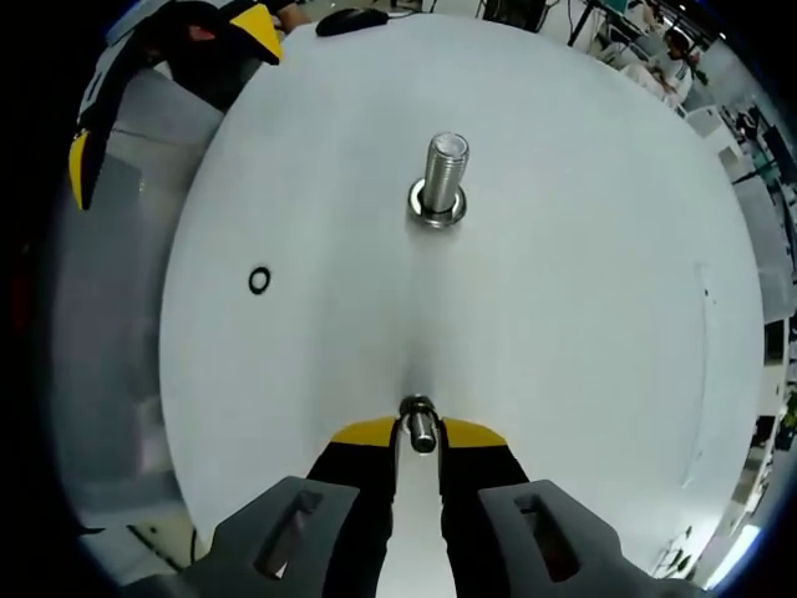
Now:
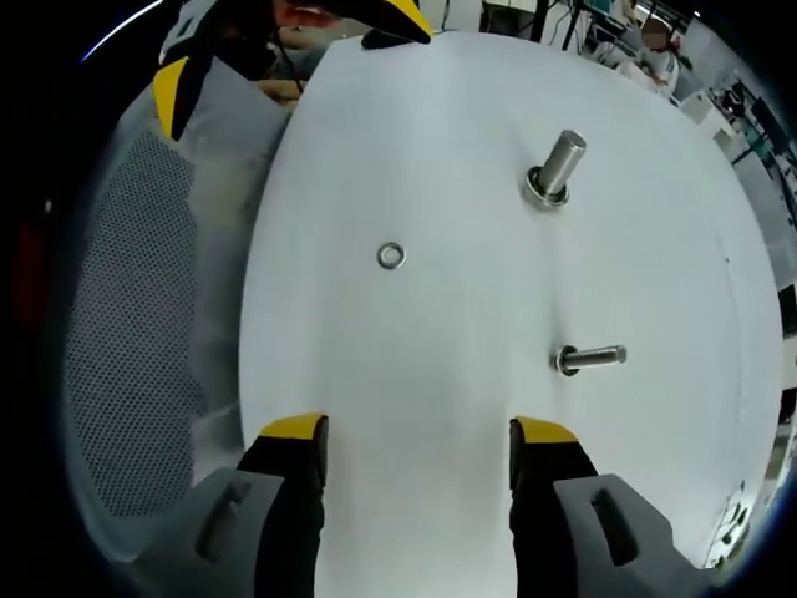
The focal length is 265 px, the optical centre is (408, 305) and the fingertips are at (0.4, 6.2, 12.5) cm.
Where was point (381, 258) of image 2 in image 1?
[252, 282]
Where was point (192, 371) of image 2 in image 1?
[133, 361]
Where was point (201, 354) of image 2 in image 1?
[139, 346]
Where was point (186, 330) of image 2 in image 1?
[128, 322]
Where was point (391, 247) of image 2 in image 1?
[261, 271]
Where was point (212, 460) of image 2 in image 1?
[151, 435]
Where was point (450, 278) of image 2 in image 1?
[307, 308]
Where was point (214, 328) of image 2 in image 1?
[147, 323]
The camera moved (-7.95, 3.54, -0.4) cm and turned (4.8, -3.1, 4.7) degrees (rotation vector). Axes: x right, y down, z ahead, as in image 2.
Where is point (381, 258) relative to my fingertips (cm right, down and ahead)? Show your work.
Match in image 1: (252, 282)
Lens distortion: too large to triangulate
Depth ~ 16.9 cm
Right of the camera = (x - centre x) * depth / focal length = (381 - 408) * 16.9 / 265 = -1.7 cm
Down from the camera = (y - centre y) * depth / focal length = (258 - 305) * 16.9 / 265 = -3.0 cm
Offset = (right, down, depth) - fingertips = (-1.7, -3.0, 16.9) - (0.4, 6.2, 12.5) = (-2.1, -9.2, 4.4) cm
Between the fingers? no
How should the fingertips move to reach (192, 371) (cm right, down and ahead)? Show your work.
Match in image 1: (133, 361)
Lens distortion: too large to triangulate
Depth ~ 14.1 cm
Right of the camera ~ -15.7 cm
Down from the camera ~ 4.9 cm
Offset = (right, down, depth) - fingertips = (-15.7, 4.9, 14.1) - (0.4, 6.2, 12.5) = (-16.1, -1.3, 1.6) cm
Between the fingers? no
